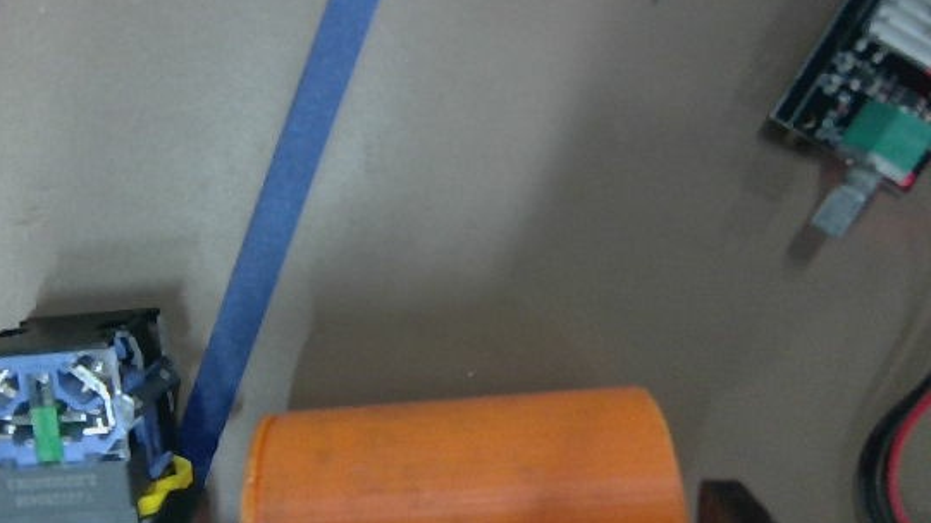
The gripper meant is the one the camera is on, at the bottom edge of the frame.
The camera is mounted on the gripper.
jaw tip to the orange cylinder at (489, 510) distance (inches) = 0.7
